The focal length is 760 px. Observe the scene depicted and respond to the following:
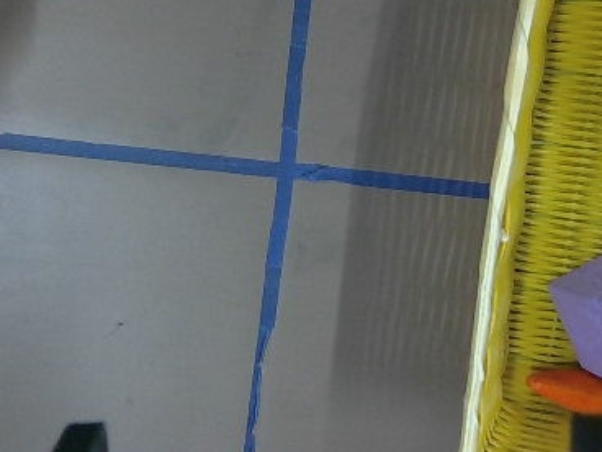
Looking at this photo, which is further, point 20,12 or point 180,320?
point 180,320

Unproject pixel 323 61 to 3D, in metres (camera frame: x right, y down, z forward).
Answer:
(0.013, -0.099, 0.452)

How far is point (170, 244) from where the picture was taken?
1.555ft

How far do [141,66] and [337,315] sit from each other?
0.647ft

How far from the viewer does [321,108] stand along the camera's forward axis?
0.459m

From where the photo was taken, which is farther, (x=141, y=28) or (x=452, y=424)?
(x=452, y=424)

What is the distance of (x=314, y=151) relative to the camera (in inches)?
18.27

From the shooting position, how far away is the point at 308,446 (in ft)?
1.664

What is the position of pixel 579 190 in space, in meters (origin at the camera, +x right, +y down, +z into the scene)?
(0.170, -0.022, 0.469)

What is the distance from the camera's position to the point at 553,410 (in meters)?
0.489

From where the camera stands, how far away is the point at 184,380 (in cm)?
49.4

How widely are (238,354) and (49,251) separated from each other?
135mm

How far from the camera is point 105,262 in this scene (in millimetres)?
475

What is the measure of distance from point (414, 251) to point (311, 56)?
0.137 metres

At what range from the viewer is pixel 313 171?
467 mm

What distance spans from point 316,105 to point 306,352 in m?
0.158

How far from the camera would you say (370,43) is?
451 millimetres

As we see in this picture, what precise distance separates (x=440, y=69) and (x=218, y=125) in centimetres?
13.9

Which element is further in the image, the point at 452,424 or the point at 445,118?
the point at 452,424

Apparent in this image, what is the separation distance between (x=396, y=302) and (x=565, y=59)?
0.180 metres

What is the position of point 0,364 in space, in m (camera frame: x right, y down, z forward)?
(-0.192, 0.088, 0.487)
